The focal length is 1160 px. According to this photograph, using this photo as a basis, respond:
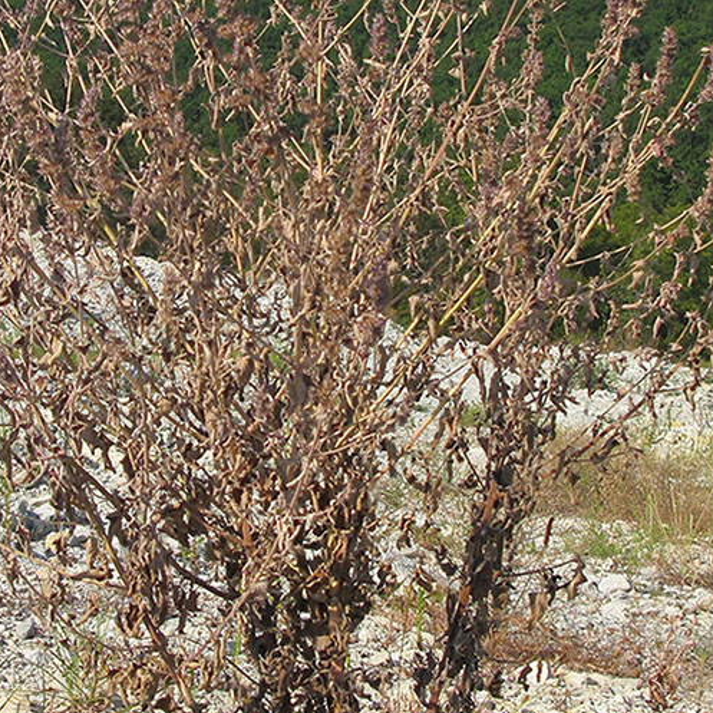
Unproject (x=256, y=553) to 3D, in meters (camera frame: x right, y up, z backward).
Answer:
(-0.19, -0.36, -2.18)

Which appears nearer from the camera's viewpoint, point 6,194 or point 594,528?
point 6,194

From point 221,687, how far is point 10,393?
70 centimetres

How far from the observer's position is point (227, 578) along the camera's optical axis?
2.43 metres

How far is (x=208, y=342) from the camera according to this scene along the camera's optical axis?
7.01ft

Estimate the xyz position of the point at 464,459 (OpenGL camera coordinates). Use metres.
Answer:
(0.22, -0.21, -2.47)

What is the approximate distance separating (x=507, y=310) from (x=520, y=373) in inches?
5.8

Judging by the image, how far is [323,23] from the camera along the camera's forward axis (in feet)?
8.72

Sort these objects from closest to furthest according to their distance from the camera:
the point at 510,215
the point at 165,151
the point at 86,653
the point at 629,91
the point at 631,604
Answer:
1. the point at 165,151
2. the point at 510,215
3. the point at 629,91
4. the point at 86,653
5. the point at 631,604

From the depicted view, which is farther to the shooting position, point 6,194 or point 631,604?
point 631,604

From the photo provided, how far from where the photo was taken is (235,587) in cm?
237

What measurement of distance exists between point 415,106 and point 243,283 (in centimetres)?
61

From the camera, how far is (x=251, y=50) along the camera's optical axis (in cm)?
199

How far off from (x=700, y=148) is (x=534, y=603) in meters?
18.3

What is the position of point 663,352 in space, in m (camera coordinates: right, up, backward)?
(0.71, 0.01, -2.72)

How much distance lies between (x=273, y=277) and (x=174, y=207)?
23.3 inches

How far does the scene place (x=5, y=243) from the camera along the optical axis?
214cm

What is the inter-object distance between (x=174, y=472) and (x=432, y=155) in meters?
0.97

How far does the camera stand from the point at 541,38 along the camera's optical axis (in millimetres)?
3735

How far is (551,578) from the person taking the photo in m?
2.43

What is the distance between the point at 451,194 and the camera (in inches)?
127

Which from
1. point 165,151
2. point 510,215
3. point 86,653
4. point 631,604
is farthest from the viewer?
point 631,604
